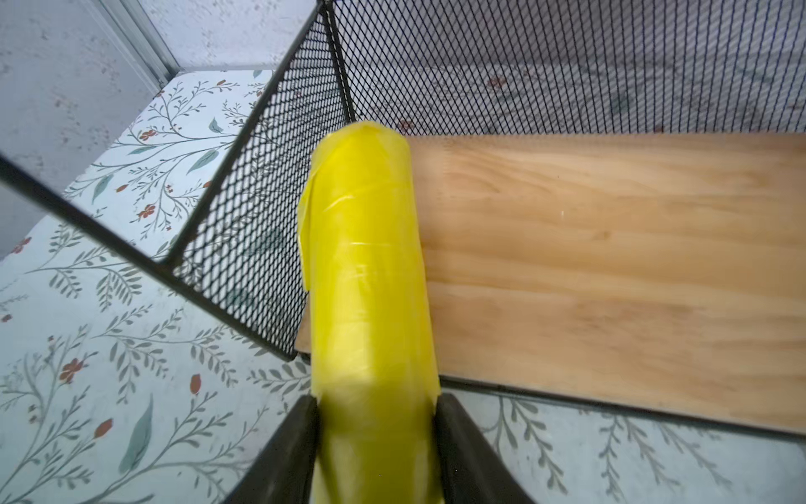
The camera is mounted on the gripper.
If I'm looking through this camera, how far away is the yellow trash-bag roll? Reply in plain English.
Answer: Depth: 82 millimeters.
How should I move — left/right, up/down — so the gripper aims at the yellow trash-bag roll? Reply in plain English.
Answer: You'd go 3 millimeters left and 24 millimeters up.
